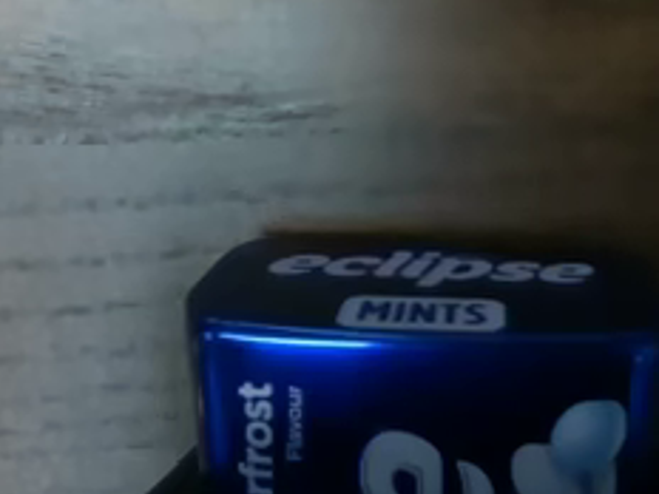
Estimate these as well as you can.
farther from viewpoint the point at x=140, y=444 vs the point at x=288, y=486:
The point at x=140, y=444
farther from viewpoint the point at x=157, y=435 vs the blue mint box located at x=427, y=464:
The point at x=157, y=435
farther from viewpoint the point at x=589, y=461 vs the point at x=208, y=200:
The point at x=208, y=200
Distance (the blue mint box located at x=427, y=464, the point at x=140, y=444):
4 cm
direct distance the point at x=279, y=353–the point at x=157, y=435:
3 cm
the point at x=279, y=353 z-depth:
8 cm
depth reading for the point at x=504, y=222:
9 cm
